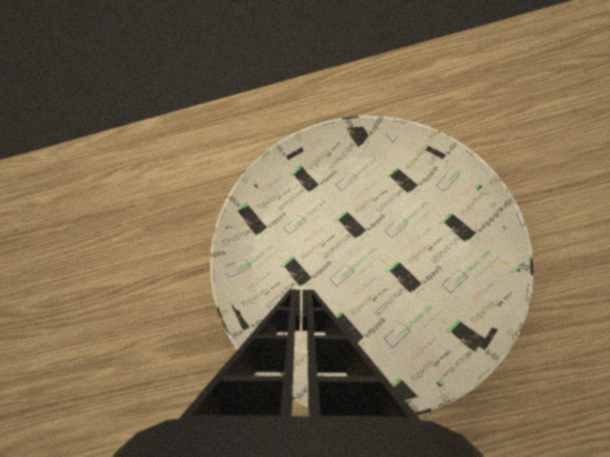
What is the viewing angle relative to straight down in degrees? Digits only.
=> 23
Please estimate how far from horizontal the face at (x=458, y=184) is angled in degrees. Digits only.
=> 39
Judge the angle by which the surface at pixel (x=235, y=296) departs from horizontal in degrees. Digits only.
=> 44
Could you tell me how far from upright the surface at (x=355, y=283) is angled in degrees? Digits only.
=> 90
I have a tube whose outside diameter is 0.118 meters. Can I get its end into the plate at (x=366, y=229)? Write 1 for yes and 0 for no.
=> 1
